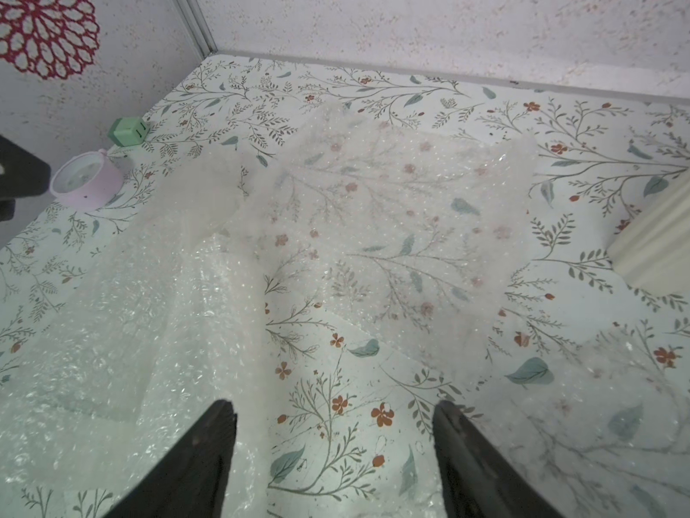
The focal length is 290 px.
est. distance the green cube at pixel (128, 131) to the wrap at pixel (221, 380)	46 cm
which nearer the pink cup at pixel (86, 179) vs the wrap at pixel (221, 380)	the wrap
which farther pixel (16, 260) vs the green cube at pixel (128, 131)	the green cube at pixel (128, 131)
